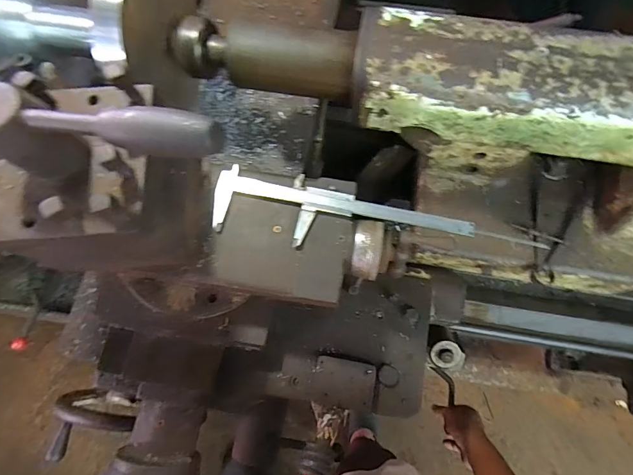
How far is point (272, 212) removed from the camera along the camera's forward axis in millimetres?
420

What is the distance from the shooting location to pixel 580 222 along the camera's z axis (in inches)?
18.55

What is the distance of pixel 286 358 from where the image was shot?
49.2 centimetres

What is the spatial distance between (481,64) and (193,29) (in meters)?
0.290

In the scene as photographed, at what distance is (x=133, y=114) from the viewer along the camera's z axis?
0.228 m

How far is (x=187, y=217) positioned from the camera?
402 millimetres

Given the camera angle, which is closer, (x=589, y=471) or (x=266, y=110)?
(x=266, y=110)

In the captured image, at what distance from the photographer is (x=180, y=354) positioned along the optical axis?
47.1 centimetres

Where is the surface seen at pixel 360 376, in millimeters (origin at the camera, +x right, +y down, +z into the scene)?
(55, 172, 459)

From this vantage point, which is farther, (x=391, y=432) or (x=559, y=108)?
(x=391, y=432)

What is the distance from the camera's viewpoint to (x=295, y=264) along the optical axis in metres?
0.404

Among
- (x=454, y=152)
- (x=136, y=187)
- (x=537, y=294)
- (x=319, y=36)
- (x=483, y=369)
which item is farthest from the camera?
(x=483, y=369)

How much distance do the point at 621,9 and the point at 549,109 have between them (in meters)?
1.894

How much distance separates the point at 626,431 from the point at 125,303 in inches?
62.20

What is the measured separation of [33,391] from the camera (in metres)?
1.447

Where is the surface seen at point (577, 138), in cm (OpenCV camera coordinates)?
(25.9, -9.8, 35.0)

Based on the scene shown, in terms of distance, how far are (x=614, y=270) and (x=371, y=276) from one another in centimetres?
32.4

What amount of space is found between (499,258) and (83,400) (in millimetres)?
661

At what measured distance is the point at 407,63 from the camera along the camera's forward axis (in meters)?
0.337

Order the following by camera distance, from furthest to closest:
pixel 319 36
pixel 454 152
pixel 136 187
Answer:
pixel 454 152
pixel 319 36
pixel 136 187

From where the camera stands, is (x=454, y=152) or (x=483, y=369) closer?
(x=454, y=152)

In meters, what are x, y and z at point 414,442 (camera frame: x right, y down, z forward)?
(0.337, 0.699, 1.251)

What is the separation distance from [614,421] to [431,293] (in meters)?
1.219
